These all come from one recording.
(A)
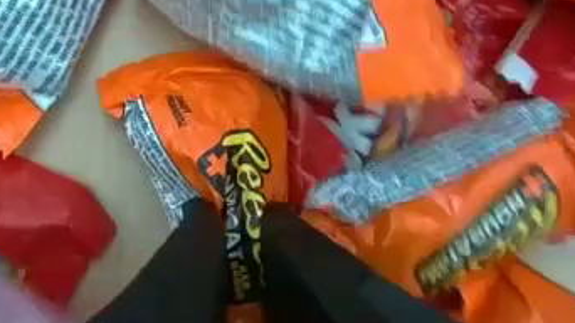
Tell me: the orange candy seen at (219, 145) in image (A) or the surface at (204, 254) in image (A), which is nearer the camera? surface at (204, 254) in image (A)
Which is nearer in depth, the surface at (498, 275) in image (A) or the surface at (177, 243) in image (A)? surface at (177, 243) in image (A)
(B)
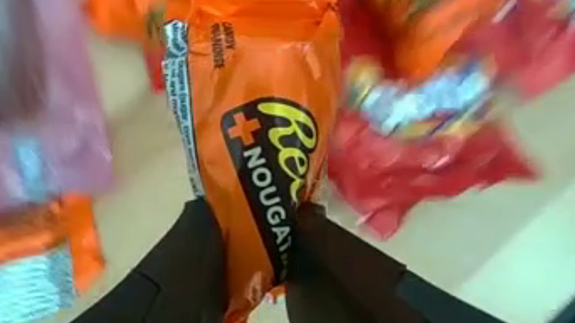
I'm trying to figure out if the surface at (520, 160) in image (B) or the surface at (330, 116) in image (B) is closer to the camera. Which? surface at (330, 116) in image (B)
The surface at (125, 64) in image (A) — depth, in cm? 12.1
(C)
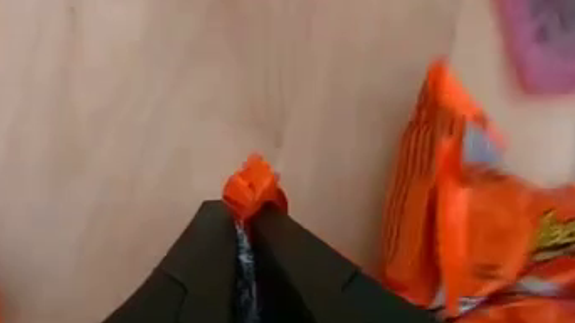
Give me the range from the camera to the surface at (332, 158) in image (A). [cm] 11.8
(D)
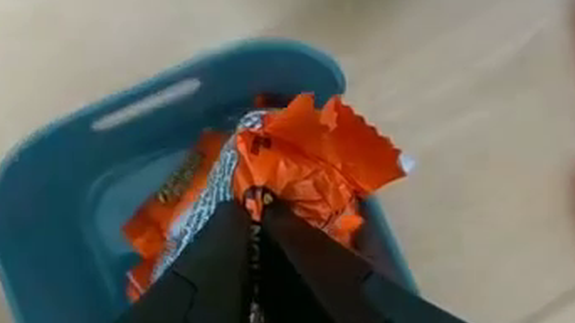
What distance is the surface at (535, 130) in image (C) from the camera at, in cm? 18.8
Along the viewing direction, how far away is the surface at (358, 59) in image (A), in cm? 10.6
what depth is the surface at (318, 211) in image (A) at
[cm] 11.6
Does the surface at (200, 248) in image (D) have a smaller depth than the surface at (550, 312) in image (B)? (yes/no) yes
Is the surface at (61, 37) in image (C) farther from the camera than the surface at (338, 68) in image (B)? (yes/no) yes
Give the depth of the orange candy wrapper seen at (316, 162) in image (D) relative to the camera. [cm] 10.6
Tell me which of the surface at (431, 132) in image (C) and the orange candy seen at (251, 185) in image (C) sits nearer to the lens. orange candy seen at (251, 185) in image (C)
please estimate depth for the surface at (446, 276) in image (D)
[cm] 28.6
